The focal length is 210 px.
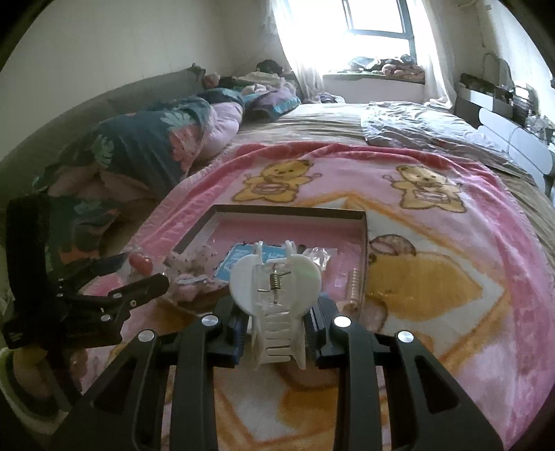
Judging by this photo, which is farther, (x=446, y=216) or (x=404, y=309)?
(x=446, y=216)

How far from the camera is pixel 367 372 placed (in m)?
0.05

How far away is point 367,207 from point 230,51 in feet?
9.93

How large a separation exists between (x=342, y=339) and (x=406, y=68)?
9.587 ft

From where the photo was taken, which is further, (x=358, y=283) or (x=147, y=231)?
(x=147, y=231)

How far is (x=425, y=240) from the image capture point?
29.3 cm

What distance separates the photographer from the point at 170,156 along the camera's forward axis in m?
0.53

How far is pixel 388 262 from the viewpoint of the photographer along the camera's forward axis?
0.28 m

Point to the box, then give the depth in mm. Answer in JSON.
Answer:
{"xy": [291, 210], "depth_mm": 377}

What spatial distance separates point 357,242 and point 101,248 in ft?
2.12

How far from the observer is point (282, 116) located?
1.21 meters

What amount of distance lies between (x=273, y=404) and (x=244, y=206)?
0.34 meters

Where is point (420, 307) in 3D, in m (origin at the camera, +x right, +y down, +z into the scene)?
(0.188, 0.102, 0.214)

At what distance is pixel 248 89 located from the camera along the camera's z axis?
1.59m

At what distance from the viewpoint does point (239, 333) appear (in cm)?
7.6

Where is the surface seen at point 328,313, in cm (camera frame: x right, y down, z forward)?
(2.3, 3.7, 8.6)

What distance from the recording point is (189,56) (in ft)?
5.24
